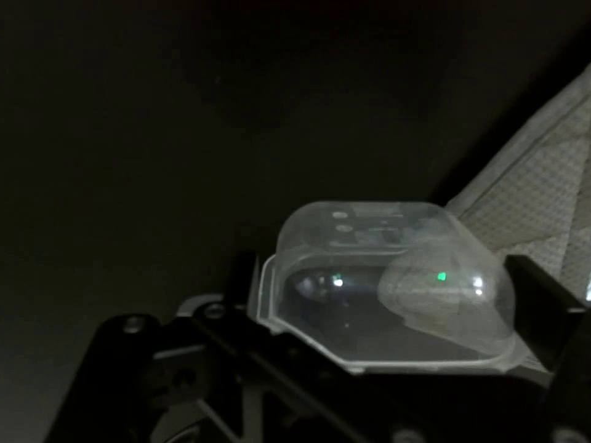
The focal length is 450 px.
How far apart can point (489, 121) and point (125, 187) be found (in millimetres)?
151

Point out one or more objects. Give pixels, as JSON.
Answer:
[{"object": "clear bowl", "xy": [388, 247]}]

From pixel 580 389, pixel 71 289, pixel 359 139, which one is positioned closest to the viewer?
pixel 580 389

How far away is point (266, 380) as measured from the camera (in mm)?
88

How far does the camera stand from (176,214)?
20.3 centimetres

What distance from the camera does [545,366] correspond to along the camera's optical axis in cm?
13.3

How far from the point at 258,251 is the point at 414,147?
8.8 centimetres

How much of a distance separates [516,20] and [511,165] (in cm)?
5.4

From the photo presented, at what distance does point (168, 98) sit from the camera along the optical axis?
165mm

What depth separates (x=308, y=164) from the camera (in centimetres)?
18.8

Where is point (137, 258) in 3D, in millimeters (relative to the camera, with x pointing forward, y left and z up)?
(221, 77, -18)

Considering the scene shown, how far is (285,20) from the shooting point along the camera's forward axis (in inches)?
5.85

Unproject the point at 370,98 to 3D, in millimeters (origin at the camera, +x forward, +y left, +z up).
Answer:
(169, -28, 46)

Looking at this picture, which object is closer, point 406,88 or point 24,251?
point 406,88

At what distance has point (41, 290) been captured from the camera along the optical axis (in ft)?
0.765

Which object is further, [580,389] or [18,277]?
[18,277]

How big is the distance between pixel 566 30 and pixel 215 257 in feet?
0.558

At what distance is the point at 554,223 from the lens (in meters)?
0.204
